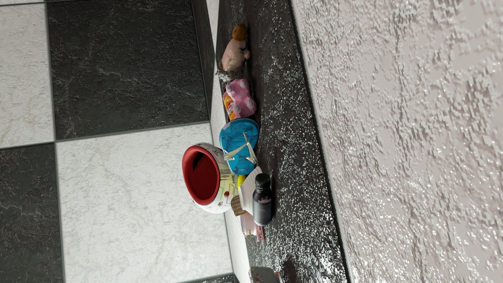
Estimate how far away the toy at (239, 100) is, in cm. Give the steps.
Opposite edges: (234, 79), (247, 117)
Actual span ≈ 11.5 cm
Span in the image = sqrt((247 - 234)^2 + (117 - 79)^2) = 40 px
Focal length ≈ 360 px
Depth = focal length * actual span / span in the image = 360 * 11.5 / 40 = 103.5 cm
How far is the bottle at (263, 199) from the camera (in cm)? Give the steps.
Opposite edges: (262, 172), (262, 226)
Actual span ≈ 14.3 cm
Span in the image = 226 - 172 = 54 px
Depth = focal length * actual span / span in the image = 360 * 14.3 / 54 = 95.3 cm
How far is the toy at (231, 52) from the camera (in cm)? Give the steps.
Opposite edges: (246, 25), (223, 81)
Actual span ≈ 17.0 cm
Span in the image = sqrt((246 - 223)^2 + (81 - 25)^2) = 61 px
Depth = focal length * actual span / span in the image = 360 * 17.0 / 61 = 100.3 cm
